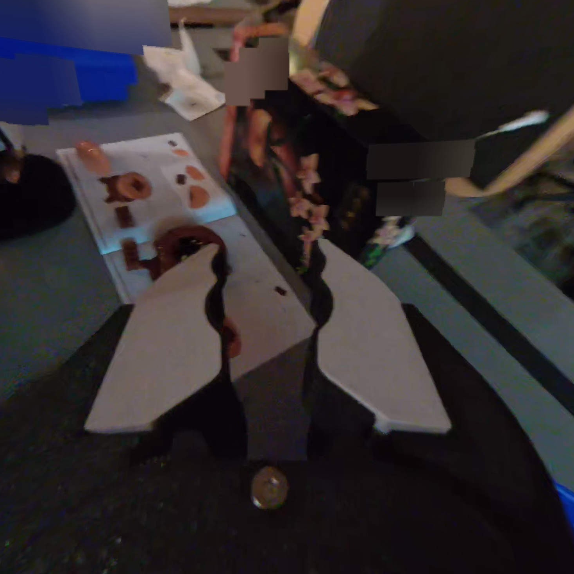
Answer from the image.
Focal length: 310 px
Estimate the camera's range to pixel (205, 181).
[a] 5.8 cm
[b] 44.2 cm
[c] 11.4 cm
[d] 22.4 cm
[b] 44.2 cm
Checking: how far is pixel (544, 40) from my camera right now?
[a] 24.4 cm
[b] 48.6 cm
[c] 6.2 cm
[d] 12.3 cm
[a] 24.4 cm
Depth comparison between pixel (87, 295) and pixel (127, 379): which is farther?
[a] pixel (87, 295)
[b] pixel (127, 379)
[a] pixel (87, 295)
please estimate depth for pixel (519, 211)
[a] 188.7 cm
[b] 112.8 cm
[a] 188.7 cm
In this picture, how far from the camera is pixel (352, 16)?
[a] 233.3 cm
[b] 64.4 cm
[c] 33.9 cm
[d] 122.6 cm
[c] 33.9 cm
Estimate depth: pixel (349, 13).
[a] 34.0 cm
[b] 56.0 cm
[a] 34.0 cm
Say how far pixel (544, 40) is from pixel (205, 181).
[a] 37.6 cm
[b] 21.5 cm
[a] 37.6 cm
